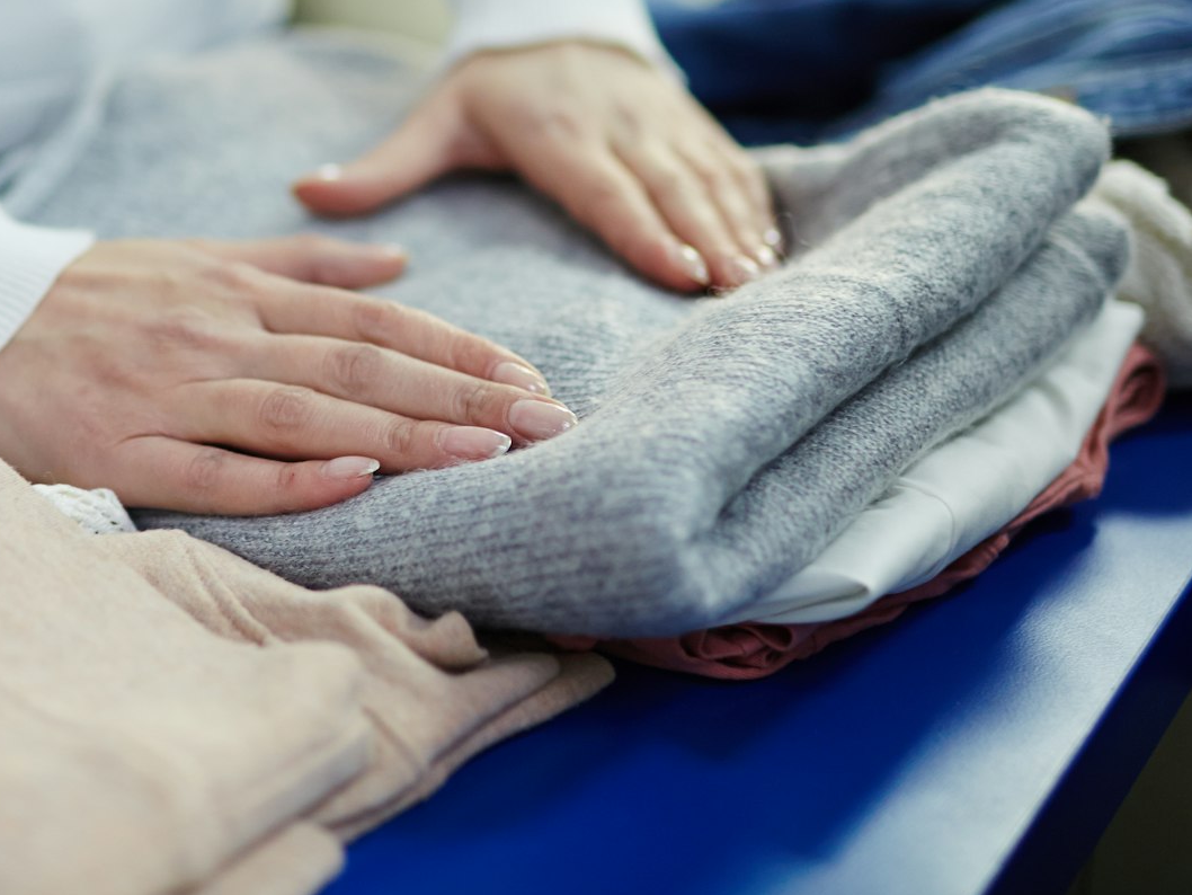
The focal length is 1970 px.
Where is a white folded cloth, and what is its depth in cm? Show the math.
Position in the image: (961, 484)
Edge pixels: (781, 623), (1141, 321)
Apparent span = √((1141 - 781)² + (623 - 321)²) = 470 px
Real span ≈ 14.7 cm
Depth = focal length × real span / apparent span = 1970 × 14.7 / 470 = 61.6 cm
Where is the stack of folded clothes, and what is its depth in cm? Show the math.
Position in the image: (659, 371)
Edge pixels: (10, 200), (1137, 407)
Apparent span = √((1137 - 10)² + (407 - 200)²) = 1146 px
Real span ≈ 36.6 cm
Depth = focal length × real span / apparent span = 1970 × 36.6 / 1146 = 62.9 cm
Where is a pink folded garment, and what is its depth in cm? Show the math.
Position in the image: (815, 637)
Edge pixels: (571, 646), (1162, 393)
Apparent span = √((1162 - 571)² + (646 - 393)²) = 643 px
Real span ≈ 19.4 cm
Depth = focal length × real span / apparent span = 1970 × 19.4 / 643 = 59.4 cm
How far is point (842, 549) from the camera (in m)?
0.573
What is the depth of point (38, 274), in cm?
67.4
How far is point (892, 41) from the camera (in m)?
0.984
